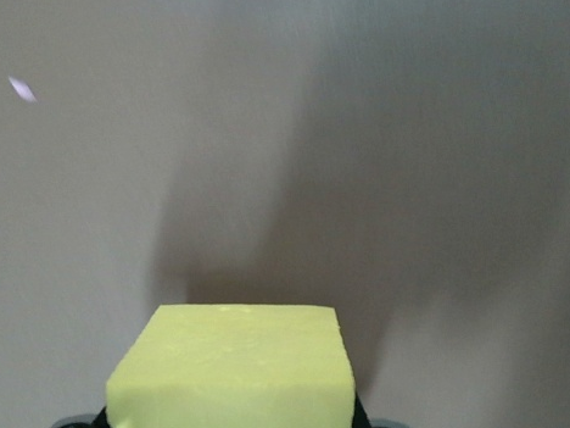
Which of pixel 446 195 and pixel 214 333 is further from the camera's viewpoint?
pixel 446 195

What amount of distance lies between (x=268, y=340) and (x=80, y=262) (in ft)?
0.322

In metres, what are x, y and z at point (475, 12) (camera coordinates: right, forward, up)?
(0.070, 0.176, 0.073)

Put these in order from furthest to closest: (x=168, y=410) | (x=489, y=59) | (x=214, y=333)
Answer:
1. (x=489, y=59)
2. (x=214, y=333)
3. (x=168, y=410)

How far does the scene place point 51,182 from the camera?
0.618 ft

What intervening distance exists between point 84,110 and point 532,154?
173mm

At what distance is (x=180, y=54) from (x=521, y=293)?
6.29 inches

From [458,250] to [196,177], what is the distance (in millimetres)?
105

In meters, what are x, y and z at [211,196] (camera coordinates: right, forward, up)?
(-0.029, 0.185, 0.007)

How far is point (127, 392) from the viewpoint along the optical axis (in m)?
0.111

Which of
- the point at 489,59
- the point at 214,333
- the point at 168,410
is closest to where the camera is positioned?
the point at 168,410

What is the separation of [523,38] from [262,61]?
9.6cm

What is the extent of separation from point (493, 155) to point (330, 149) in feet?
0.200

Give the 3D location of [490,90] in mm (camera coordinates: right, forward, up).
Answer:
(76, 177, 45)

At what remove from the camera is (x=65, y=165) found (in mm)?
188

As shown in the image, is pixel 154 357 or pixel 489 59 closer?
pixel 154 357

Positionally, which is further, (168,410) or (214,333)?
(214,333)

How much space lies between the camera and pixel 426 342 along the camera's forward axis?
0.607 feet

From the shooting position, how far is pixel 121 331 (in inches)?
7.53

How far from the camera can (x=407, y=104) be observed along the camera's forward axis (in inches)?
7.06

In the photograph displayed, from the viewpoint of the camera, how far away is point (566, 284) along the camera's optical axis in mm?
181

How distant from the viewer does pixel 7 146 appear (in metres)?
0.188

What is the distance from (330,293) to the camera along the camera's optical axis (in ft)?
0.609
